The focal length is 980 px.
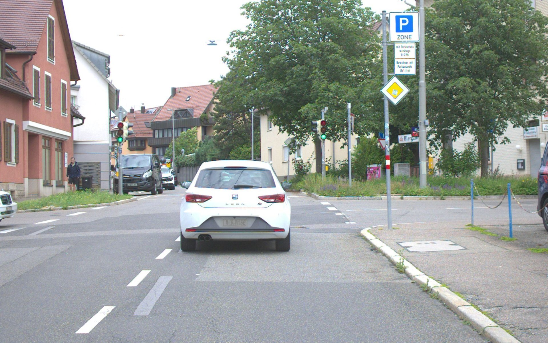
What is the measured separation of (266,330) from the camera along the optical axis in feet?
28.1

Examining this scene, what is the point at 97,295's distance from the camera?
1065 centimetres

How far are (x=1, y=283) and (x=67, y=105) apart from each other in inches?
1349

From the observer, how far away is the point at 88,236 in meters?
19.0

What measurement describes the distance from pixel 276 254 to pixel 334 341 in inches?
282

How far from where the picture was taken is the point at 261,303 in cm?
1021

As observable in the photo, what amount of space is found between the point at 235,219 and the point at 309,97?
3396 cm

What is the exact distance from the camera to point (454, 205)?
2955 cm

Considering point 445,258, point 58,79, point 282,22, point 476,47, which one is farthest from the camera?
point 282,22

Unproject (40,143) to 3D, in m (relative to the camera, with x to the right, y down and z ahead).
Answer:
(-10.11, -1.08, 42.69)

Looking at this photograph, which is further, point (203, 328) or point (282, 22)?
point (282, 22)

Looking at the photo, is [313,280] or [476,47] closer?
[313,280]

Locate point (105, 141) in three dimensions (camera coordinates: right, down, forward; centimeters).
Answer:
(-1019, -157, 5967)

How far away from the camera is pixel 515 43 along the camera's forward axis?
37075 mm

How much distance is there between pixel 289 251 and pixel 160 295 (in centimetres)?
445

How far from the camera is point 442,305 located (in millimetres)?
10075

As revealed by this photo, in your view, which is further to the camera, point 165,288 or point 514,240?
point 514,240

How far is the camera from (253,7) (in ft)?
159

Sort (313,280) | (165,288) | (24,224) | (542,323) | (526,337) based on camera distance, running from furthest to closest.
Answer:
(24,224) → (313,280) → (165,288) → (542,323) → (526,337)

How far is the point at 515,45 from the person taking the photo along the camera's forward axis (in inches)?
1422

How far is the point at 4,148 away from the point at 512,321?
3073 centimetres

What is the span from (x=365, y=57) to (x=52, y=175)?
16.5m

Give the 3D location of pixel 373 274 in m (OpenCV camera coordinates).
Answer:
(1.32, 1.38, 12.82)
